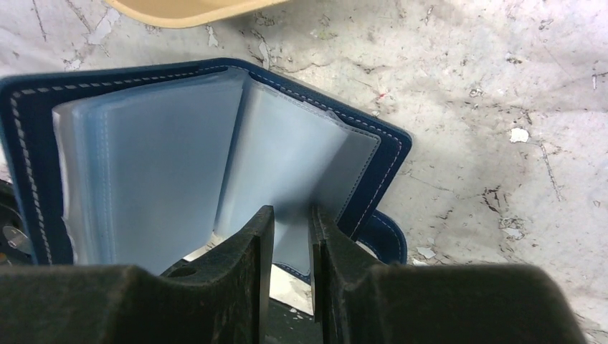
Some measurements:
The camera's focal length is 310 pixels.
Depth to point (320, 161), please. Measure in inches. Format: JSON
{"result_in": 5}
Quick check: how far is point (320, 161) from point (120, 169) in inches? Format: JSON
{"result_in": 3}
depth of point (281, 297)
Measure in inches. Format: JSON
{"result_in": 8}
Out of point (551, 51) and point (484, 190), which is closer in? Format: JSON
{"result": "point (551, 51)"}
